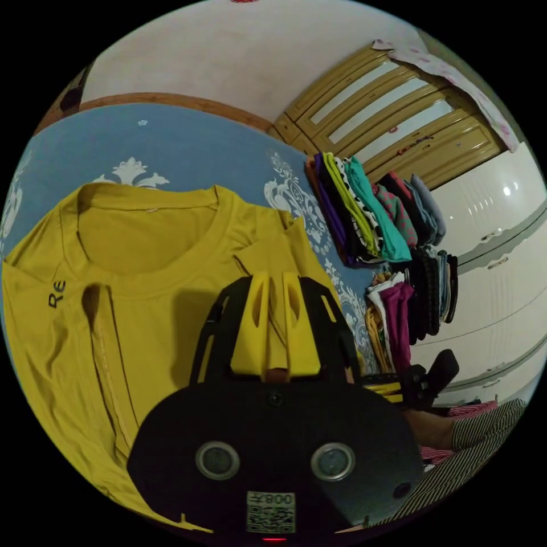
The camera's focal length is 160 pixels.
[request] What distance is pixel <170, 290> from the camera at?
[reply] 22.3 centimetres
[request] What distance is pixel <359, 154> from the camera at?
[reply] 153.0 centimetres
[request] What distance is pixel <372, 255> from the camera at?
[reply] 59.6 centimetres
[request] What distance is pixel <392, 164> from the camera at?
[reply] 127.7 centimetres
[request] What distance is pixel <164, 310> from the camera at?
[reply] 20.8 centimetres
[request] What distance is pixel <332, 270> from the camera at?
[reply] 55.8 centimetres
